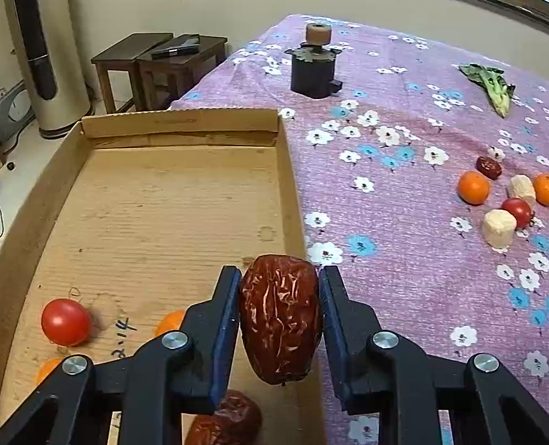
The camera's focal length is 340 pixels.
Does the camera see the wrinkly red date at pixel [281, 319] from a shorter distance than the cardboard tray at pixel [21, 223]? Answer: yes
Is the surface at [127, 132] nearer to the point the photo was taken from than the surface at [370, 260]? Answer: no
Does the surface at [519, 191] sit beyond the 20 centimetres mark from the camera? Answer: yes
Camera-to-surface at [195, 388] range? Use cm. Answer: around 7.2 centimetres
is the surface at [60, 130] more distant from the lens than the surface at [102, 232] Answer: yes
Q: distance between the cardboard tray at pixel [21, 223] and the surface at [519, 191]? Use cm. Answer: around 44.1 centimetres
Estimate the distance from the camera to the surface at [41, 60]. Use cm. Answer: around 126.8 centimetres
